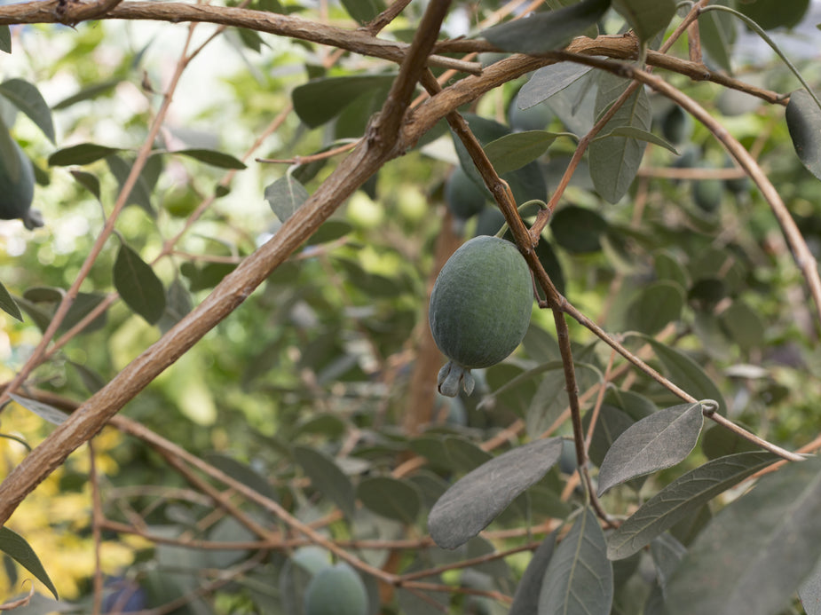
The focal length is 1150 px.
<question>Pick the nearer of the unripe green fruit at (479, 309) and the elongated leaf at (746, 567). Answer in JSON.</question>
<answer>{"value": "elongated leaf"}</answer>
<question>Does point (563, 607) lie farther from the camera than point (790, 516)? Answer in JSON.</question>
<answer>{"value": true}</answer>
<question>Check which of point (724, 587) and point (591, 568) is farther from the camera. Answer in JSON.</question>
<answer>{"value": "point (591, 568)"}</answer>
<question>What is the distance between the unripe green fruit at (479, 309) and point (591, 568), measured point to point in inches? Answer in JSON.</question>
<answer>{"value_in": 4.2}</answer>
